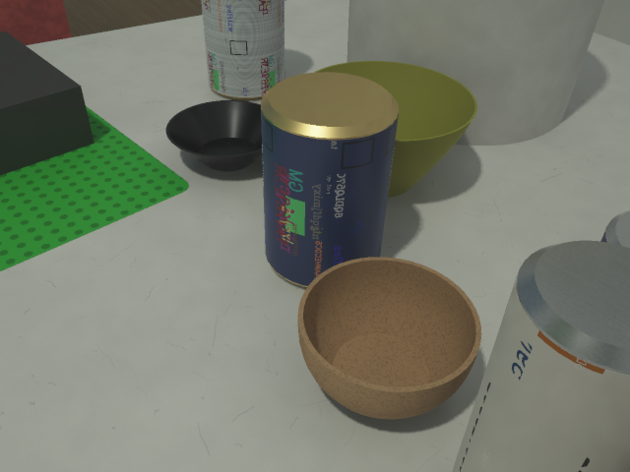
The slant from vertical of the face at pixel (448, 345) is 30°.
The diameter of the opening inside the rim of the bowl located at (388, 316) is 82 mm.
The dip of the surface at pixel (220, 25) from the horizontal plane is 90°.
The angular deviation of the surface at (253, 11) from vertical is 0°.
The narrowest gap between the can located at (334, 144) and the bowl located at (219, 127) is 56 mm.
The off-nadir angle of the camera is 51°.
